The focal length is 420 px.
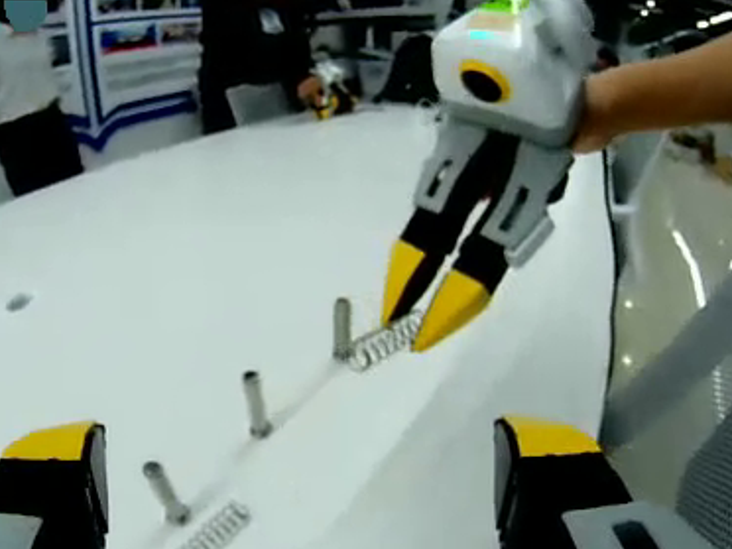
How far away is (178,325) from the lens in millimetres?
389

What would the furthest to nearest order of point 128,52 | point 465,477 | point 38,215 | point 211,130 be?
1. point 128,52
2. point 211,130
3. point 38,215
4. point 465,477

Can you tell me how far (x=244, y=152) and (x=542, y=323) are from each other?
86.7cm

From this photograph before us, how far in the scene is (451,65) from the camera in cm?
18.2

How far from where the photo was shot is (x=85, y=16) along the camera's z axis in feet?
4.947

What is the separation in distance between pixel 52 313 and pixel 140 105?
2.140 metres

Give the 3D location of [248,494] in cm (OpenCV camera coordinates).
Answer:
(-7.0, 14.7, 24.0)

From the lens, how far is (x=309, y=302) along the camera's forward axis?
438 millimetres

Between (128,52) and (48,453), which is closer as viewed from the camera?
(48,453)

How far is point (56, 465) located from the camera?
6.7 cm

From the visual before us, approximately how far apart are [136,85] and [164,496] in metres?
2.436

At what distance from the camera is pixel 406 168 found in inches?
34.41

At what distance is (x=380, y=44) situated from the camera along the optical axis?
11.970 feet

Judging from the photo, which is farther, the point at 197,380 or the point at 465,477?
the point at 197,380

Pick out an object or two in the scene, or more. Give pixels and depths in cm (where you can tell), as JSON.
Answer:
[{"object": "loose spring", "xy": [213, 534], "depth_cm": 20.8}, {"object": "table", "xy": [124, 280], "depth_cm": 45.9}, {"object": "held spring", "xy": [384, 341]}]

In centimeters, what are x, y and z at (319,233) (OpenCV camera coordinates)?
(-6.5, -5.8, 58.5)

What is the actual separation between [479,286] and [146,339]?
32.2cm

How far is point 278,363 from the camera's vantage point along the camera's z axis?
13.95 inches
